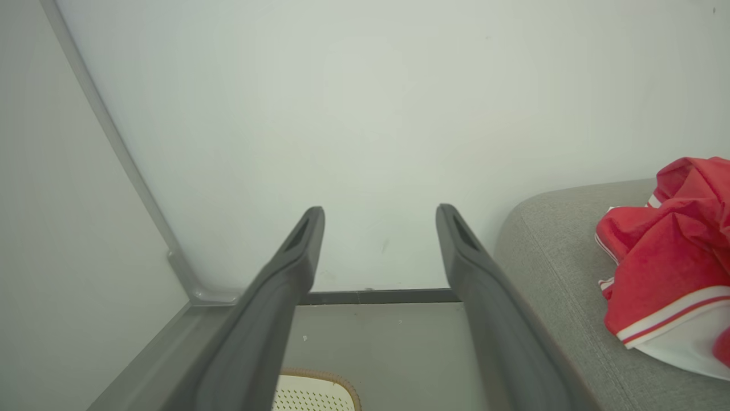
Q1. What is the distance between the camera and the spot at (364, 60)?
a. 74 in
b. 20 in
c. 38 in
A1. b.

Q2. Tell me the distance from the viewpoint to the spot at (195, 22).
a. 8 in
b. 21 in
c. 5 in
d. 12 in
A2. b.

Q3. The spot at (439, 284) and the spot at (638, 357): which is further from the camera?
a. the spot at (638, 357)
b. the spot at (439, 284)
A3. b.

Q4. Judging by depth only, is the spot at (543, 244) nearer to the viewer than the spot at (59, 360)?
a. Yes
b. No
A4. a.

Q5. Between the spot at (439, 284) and the spot at (69, 385), how far is it?
a. 32 in
b. 19 in
c. 53 in
d. 12 in
A5. a.

Q6. How far does the spot at (69, 385) lie from the point of view of this shot?
a. 13 in
b. 21 in
A6. b.

